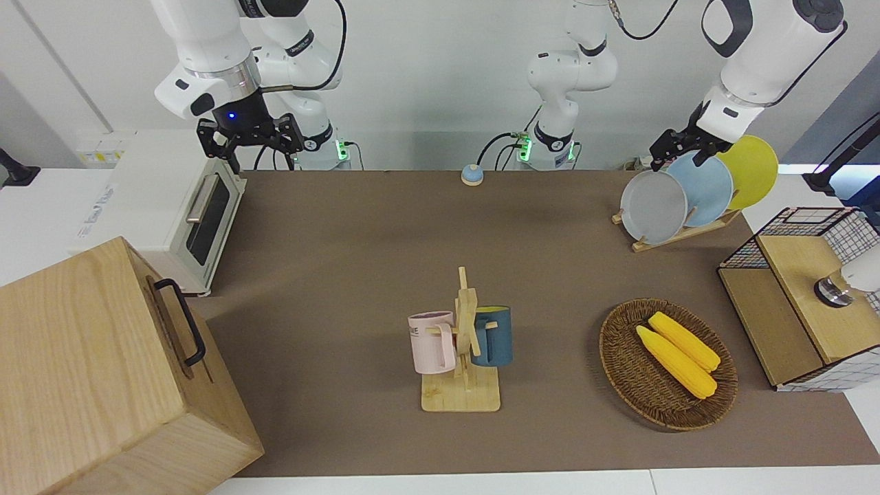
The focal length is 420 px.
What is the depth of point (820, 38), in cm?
53.7
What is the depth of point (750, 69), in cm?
60.2
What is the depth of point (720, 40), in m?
0.627
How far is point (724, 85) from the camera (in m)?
0.647
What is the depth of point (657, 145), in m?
0.781
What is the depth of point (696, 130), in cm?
72.8
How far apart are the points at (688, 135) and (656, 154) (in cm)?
6.1
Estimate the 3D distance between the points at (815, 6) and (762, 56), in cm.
7.0
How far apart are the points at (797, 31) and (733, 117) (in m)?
0.131
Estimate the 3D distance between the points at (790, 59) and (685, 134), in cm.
20.1
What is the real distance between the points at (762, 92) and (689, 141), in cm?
14.6
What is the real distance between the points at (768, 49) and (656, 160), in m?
0.248
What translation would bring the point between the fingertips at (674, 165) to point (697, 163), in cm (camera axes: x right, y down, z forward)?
4.4, -0.2, -0.4
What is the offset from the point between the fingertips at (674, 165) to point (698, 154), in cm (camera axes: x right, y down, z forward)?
4.2, -2.0, -1.1
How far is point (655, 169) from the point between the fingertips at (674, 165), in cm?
5.0
